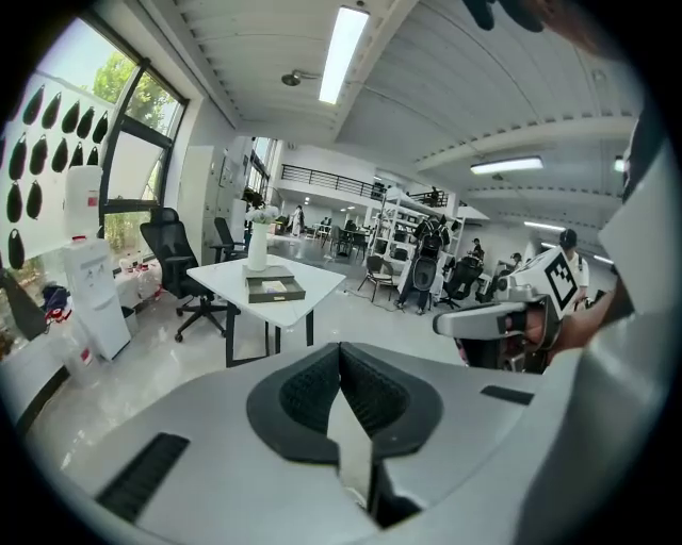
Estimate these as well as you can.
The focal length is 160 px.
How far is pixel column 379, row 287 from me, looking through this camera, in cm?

317cm from the camera.

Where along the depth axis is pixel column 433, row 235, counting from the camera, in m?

Pixel column 433, row 235 sits about 2.00m away.

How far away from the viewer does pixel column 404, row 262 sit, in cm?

322cm from the camera.

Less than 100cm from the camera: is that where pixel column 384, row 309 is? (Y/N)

N.

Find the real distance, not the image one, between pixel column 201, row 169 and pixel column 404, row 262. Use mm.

Estimated: 3693mm.

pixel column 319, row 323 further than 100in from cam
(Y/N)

N.

